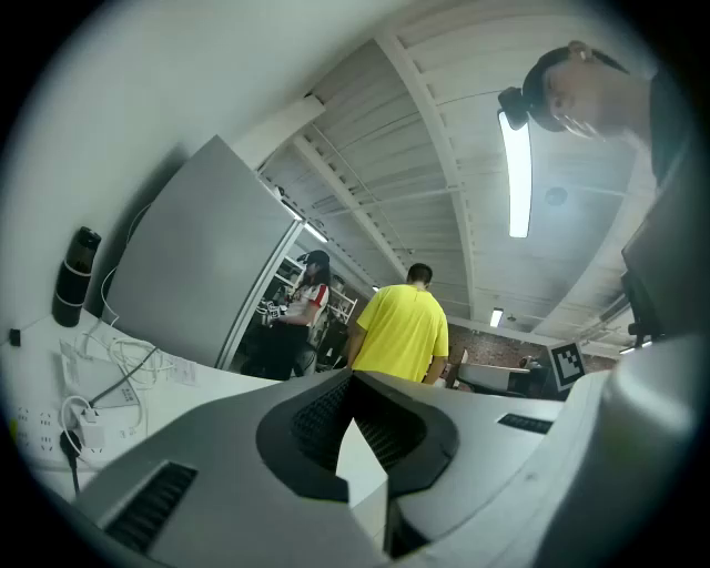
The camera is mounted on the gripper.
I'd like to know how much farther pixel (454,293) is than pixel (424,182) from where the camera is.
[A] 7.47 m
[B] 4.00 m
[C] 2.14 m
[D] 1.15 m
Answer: C
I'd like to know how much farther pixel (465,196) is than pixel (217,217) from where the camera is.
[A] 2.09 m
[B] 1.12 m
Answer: B
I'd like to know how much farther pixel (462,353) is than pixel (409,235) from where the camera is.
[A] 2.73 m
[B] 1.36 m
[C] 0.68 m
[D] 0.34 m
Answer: B
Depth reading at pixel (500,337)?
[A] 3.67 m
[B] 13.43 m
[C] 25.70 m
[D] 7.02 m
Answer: A
